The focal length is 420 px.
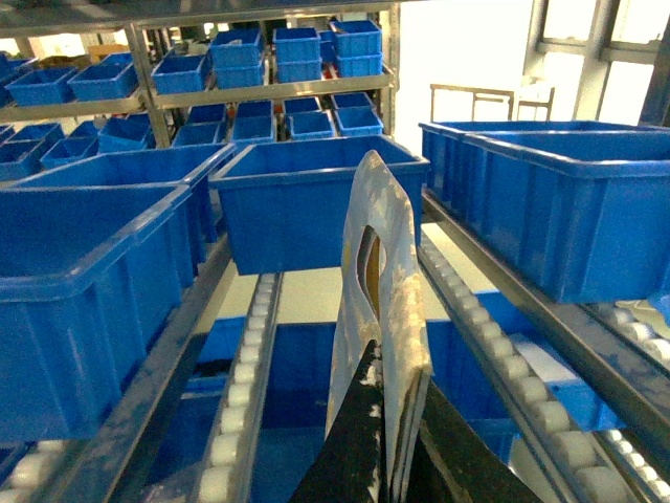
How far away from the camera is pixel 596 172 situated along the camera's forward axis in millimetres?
437

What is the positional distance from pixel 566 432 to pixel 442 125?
782 mm

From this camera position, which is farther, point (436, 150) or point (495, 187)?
point (436, 150)

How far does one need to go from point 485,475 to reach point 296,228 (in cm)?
63.3

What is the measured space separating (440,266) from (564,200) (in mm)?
290

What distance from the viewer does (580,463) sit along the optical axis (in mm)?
334

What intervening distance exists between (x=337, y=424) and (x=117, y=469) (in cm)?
35.0

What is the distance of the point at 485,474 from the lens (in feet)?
0.20

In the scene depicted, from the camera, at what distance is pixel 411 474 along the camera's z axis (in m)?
0.08

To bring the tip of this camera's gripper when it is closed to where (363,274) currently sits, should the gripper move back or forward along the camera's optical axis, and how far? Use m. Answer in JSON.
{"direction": "forward", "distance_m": 0.035}

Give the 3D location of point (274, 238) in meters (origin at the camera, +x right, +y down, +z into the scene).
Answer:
(-0.115, -0.035, 0.684)

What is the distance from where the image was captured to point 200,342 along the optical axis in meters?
0.55

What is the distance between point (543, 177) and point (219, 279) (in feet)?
1.57

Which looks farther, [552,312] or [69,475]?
[552,312]

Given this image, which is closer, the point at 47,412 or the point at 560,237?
the point at 47,412

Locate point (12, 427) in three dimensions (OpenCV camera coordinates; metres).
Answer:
(-0.285, 0.143, 0.358)

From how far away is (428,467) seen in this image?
68 millimetres

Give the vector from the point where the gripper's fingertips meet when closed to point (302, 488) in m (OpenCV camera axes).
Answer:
(-0.015, 0.009, -0.042)

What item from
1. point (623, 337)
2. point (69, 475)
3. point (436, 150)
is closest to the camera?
point (69, 475)

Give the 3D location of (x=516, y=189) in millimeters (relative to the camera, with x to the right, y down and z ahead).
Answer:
(239, -100, 593)

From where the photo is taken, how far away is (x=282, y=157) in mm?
1018

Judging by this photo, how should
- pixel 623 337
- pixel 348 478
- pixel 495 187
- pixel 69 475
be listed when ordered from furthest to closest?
1. pixel 495 187
2. pixel 623 337
3. pixel 69 475
4. pixel 348 478

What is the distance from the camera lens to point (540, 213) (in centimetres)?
52.8

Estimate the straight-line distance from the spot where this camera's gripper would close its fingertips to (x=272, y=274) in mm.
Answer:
643

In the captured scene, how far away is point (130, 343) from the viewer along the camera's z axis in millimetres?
429

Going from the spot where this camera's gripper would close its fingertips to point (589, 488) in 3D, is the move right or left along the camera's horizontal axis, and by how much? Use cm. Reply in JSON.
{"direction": "right", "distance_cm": 17.2}

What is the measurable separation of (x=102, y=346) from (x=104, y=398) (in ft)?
0.16
